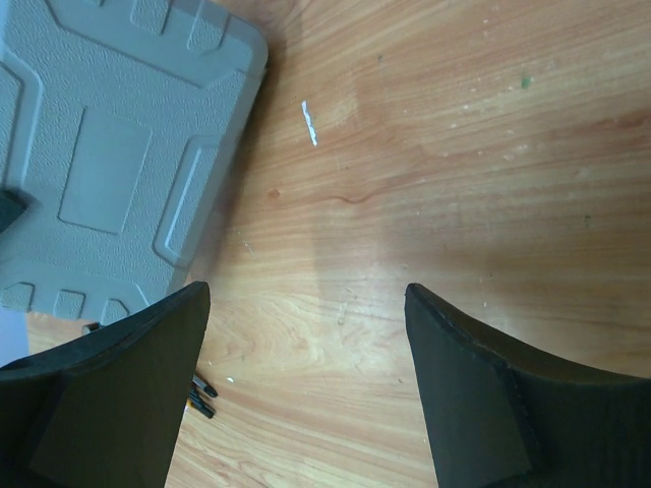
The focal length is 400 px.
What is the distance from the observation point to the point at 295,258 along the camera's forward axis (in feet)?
0.750

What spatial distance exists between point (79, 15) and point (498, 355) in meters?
0.212

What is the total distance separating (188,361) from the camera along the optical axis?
5.06 inches

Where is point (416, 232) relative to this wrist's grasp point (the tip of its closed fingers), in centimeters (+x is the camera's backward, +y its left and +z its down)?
(-2.7, -4.8, -2.4)

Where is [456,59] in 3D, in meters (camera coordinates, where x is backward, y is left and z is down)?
(-0.158, -0.054, -0.073)

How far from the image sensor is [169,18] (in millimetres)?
183

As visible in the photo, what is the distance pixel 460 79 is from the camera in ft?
0.517

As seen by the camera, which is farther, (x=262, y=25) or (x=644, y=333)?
(x=262, y=25)

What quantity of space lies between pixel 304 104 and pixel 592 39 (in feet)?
0.430

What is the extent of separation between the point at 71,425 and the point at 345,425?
0.556 feet

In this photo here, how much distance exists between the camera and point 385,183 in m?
0.185

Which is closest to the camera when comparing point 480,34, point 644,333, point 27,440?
point 27,440

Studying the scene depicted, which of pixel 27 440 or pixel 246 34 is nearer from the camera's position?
pixel 27 440

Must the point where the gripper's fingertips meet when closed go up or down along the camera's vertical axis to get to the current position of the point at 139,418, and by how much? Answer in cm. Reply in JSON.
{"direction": "down", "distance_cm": 2.3}

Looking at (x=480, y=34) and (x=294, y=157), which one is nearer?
(x=480, y=34)

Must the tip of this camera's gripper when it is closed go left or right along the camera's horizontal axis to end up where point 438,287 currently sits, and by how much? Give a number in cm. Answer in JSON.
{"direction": "right", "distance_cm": 5.7}

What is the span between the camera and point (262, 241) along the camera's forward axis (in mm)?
247

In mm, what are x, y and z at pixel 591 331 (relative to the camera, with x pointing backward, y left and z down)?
(-135, -93, 31)

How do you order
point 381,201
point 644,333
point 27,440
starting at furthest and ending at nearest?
1. point 381,201
2. point 644,333
3. point 27,440

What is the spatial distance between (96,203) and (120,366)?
15.1 centimetres

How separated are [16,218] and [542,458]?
0.776 ft

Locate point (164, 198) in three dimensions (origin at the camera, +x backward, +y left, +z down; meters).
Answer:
(-0.215, 0.086, -0.023)

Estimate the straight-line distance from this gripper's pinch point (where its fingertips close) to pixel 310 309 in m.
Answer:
0.077

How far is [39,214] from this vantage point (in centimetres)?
20.2

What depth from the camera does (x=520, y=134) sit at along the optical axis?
0.145 meters

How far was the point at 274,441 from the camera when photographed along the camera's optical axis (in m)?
0.256

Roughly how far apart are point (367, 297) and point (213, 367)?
0.523 ft
